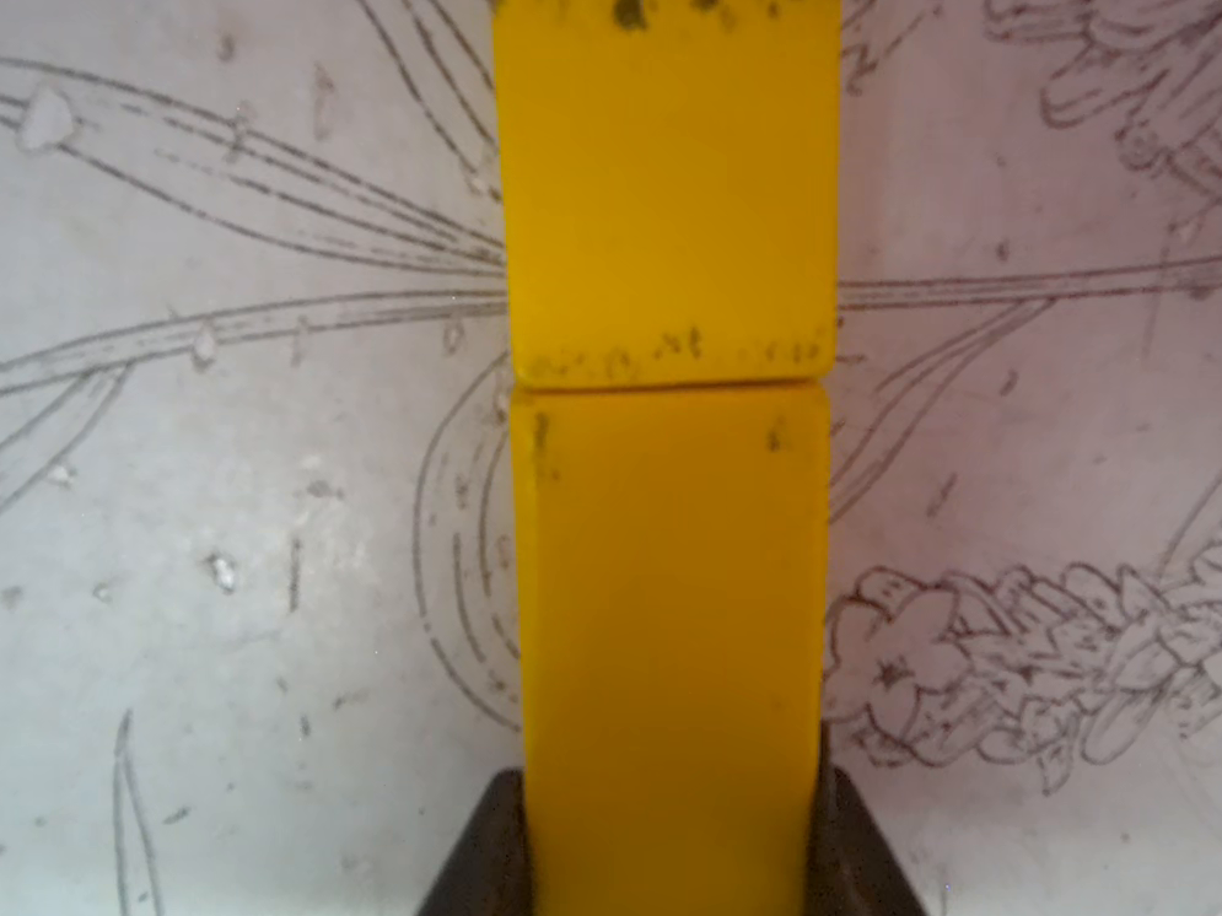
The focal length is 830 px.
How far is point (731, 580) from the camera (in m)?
0.079
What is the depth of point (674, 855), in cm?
8.4
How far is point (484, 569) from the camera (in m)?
0.094
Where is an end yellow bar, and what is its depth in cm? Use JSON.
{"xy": [672, 585], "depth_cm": 7.9}
